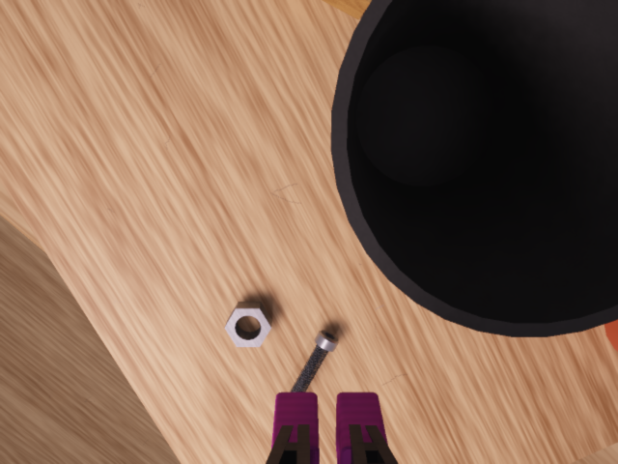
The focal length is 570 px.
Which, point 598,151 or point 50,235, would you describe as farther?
point 50,235

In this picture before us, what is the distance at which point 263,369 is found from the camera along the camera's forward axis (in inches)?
9.37

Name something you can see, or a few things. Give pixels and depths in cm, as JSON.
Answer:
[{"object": "cup", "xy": [486, 158], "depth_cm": 21.0}, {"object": "bolt", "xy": [315, 360], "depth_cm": 23.0}, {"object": "nut", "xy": [248, 336], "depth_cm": 22.9}]

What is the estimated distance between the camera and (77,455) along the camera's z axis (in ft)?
3.663

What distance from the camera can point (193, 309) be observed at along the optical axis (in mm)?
232

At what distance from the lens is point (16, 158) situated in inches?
8.55

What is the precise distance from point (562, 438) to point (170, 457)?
101.7cm

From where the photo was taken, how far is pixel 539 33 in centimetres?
15.8

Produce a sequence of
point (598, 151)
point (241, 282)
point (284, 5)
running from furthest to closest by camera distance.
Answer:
point (241, 282)
point (284, 5)
point (598, 151)

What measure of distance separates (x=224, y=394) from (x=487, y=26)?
0.566 ft

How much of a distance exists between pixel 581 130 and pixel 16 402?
3.877 feet

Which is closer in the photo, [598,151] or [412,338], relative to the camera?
[598,151]

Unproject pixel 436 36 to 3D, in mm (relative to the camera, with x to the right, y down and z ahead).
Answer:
(43, -66, 192)

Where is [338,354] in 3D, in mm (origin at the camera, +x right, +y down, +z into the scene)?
(12, 51, 237)

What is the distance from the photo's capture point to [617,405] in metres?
0.244

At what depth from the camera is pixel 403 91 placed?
21.0 centimetres

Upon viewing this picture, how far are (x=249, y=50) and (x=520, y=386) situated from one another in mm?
176

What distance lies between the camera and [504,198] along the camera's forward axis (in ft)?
0.591
